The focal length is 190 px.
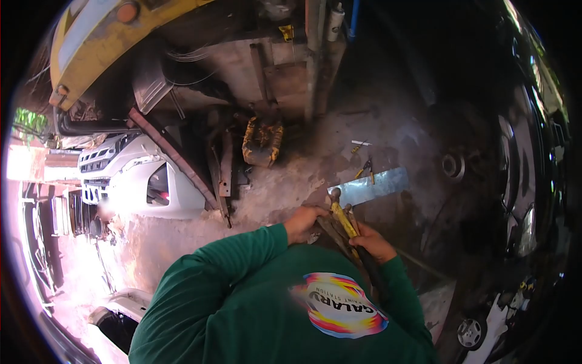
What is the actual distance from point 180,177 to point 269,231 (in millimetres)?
969

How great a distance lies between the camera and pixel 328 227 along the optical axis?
1.584 feet

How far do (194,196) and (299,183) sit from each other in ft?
2.616

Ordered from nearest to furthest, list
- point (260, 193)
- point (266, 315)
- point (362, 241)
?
point (266, 315), point (362, 241), point (260, 193)

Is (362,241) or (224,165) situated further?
(224,165)

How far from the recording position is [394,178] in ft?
4.698

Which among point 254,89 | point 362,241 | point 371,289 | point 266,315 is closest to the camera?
point 266,315

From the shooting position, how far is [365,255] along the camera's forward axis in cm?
44.1

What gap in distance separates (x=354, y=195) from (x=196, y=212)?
125.8 centimetres

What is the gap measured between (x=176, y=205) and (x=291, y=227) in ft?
3.313

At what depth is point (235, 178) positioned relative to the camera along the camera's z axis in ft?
4.684

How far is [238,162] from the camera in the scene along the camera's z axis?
1399 mm

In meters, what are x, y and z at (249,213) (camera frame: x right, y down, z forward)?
(-0.350, 0.234, 1.465)

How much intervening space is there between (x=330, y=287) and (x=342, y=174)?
123.8 centimetres

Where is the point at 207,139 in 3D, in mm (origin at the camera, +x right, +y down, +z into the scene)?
(-659, -345, 1302)

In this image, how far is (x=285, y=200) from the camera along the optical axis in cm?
145.3

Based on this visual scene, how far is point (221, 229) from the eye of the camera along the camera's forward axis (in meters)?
1.428

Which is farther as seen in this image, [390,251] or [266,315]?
[390,251]

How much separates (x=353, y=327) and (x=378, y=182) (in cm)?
143.4

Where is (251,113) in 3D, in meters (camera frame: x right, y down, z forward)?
(-0.326, -0.552, 1.367)

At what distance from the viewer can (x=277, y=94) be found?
108.1cm

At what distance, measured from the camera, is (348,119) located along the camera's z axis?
1501 millimetres

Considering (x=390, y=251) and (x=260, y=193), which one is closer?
(x=390, y=251)
